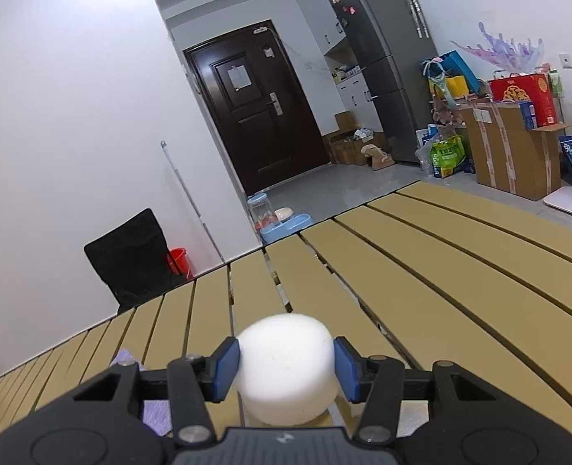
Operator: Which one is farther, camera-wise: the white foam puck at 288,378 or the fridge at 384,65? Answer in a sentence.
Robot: Of the white foam puck at 288,378 and the fridge at 384,65, the one with the larger depth is the fridge.
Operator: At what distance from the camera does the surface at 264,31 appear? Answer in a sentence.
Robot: The depth of the surface at 264,31 is 3.344 m.
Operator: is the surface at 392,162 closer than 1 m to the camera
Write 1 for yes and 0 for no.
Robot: 0
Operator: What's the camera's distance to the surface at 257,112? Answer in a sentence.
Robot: The distance from the camera to the surface at 257,112 is 3.625 m.
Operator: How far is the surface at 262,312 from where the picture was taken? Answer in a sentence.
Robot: The depth of the surface at 262,312 is 0.301 m.
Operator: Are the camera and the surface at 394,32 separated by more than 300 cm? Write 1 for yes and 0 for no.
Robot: 0
